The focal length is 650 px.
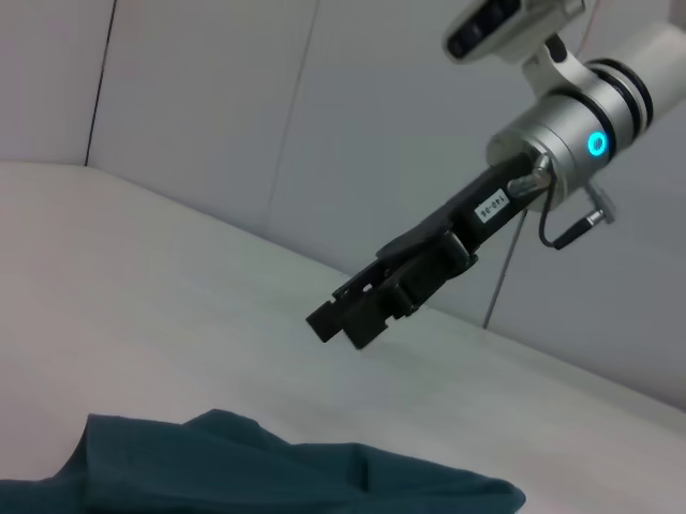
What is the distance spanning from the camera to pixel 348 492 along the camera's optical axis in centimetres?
42.2

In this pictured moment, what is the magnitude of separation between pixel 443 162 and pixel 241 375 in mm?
489

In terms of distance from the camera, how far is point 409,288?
40.6cm

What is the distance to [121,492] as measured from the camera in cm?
36.4

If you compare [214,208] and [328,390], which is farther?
[214,208]

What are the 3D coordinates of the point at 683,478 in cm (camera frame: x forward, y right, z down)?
(59.9, 31.6, 19.8)

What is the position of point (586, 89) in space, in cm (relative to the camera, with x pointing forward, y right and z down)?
(44.2, 16.8, -11.6)

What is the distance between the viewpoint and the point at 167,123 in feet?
3.68

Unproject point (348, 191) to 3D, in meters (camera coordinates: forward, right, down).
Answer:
(0.983, 0.019, -0.106)

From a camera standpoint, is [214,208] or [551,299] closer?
[551,299]

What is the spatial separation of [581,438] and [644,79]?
344mm

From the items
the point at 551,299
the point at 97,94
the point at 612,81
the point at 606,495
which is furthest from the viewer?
the point at 97,94

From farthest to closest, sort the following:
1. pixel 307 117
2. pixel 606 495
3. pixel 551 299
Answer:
pixel 307 117 → pixel 551 299 → pixel 606 495

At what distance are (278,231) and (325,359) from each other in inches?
17.45

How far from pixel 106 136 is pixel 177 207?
217 millimetres

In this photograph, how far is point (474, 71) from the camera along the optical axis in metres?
0.88

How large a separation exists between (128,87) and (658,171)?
2.792 feet

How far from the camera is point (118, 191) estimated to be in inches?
42.52

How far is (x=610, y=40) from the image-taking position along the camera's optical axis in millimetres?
803

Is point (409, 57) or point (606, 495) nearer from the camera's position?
point (606, 495)

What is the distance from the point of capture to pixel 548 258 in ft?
2.83

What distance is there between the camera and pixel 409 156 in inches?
36.78

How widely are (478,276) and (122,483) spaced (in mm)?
632
